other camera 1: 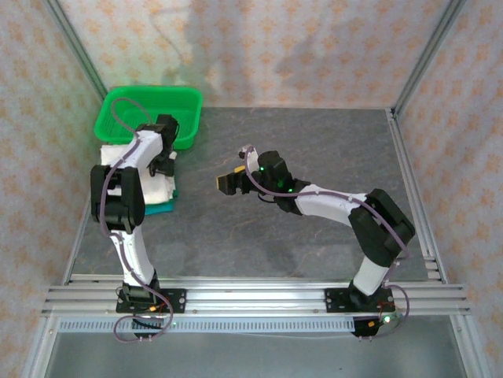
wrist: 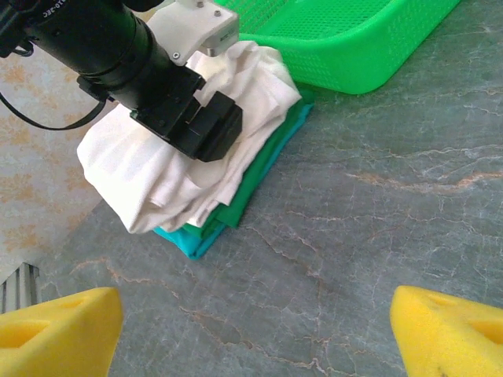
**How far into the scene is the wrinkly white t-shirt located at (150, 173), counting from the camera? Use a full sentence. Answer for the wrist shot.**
The wrinkly white t-shirt located at (150, 173) has a depth from the camera of 27.3 cm.

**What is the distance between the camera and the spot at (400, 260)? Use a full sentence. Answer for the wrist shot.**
Looking through the camera, the spot at (400, 260) is about 23.1 cm away.

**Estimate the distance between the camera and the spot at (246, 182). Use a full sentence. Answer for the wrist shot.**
From where the picture was taken, the spot at (246, 182) is about 33.5 cm away.

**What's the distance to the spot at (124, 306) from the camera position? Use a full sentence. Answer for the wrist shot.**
The camera is separated from the spot at (124, 306) by 35.3 cm.

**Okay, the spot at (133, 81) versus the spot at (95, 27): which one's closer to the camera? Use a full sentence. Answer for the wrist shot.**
Of the spot at (133, 81) and the spot at (95, 27), the lower depth value goes to the spot at (95, 27).

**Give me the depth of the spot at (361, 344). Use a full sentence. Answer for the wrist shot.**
Seen from the camera, the spot at (361, 344) lies at a depth of 21.3 cm.

